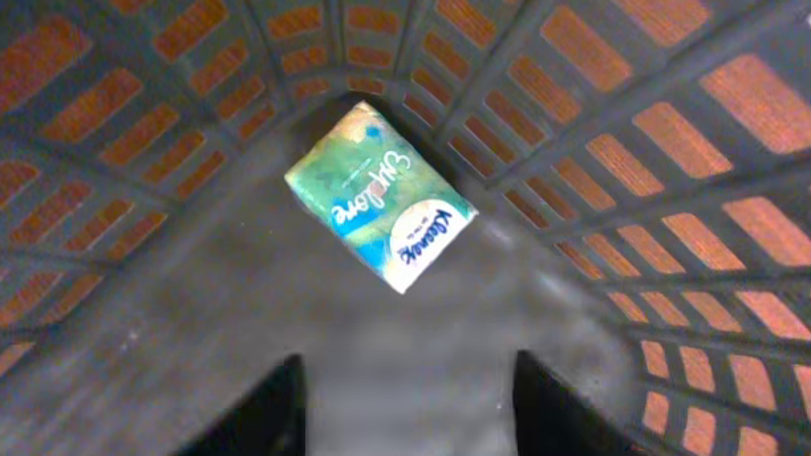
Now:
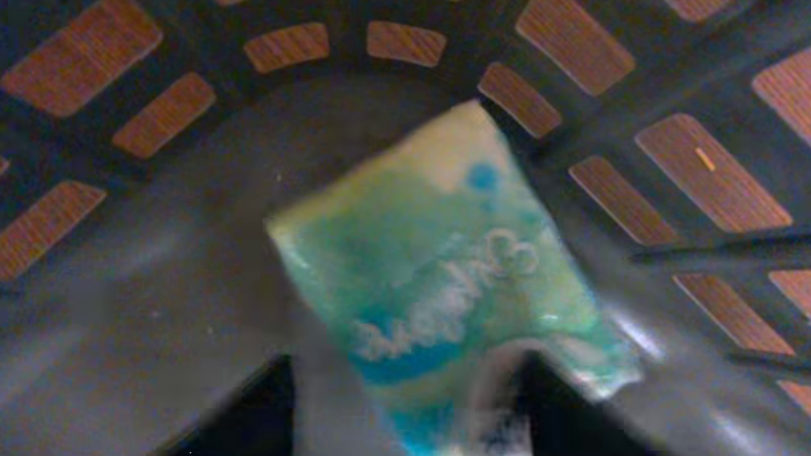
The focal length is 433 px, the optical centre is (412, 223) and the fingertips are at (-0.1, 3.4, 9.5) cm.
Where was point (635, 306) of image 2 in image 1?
[492, 214]
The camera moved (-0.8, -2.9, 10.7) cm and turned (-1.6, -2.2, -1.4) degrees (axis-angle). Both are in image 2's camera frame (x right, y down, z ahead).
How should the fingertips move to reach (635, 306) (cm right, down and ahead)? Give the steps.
Same point in image 1: (492, 214)
Lens distortion: small
Corrected for the turn = (492, 214) rotated by (1.6, 2.2, 1.4) degrees = (510, 204)
Parallax in x = 510 - 635 = -125 px
Pixels from centre = 510 - 412 = 98 px
Depth = (focal length * move right - pixels from centre * move ahead) / parallax = (433 * (-0.8) - 98 * 10.7) / (-125) = (-346.4 - 1048.6) / (-125) = -1395 / (-125) = 11.2 cm
Right of the camera = (x - centre x) * depth / focal length = (635 - 412) * 11.2 / 433 = 5.8 cm
Down from the camera = (y - centre y) * depth / focal length = (306 - 223) * 11.2 / 433 = 2.1 cm
Offset = (right, down, depth) - fingertips = (5.8, 2.1, 11.2) - (-0.1, 3.4, 9.5) = (5.9, -1.3, 1.7) cm
If I closed now, would that point be between the fingertips? no
